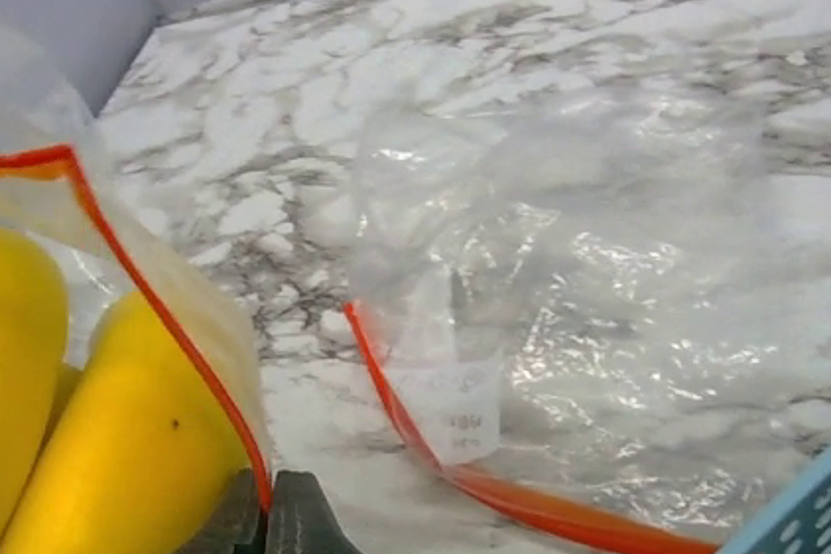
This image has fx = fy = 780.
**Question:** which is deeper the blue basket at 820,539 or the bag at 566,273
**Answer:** the bag

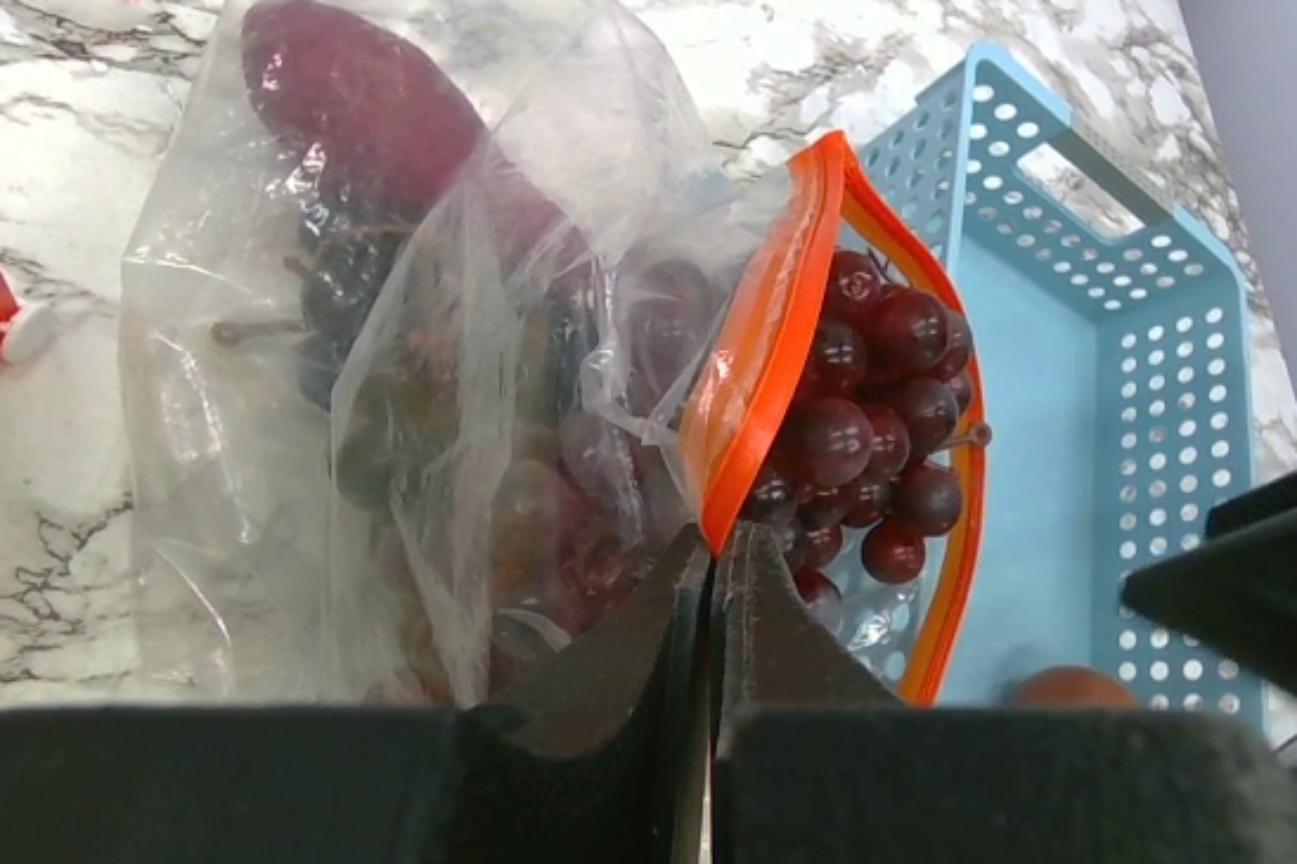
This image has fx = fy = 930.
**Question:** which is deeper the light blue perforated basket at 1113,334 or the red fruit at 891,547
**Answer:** the light blue perforated basket

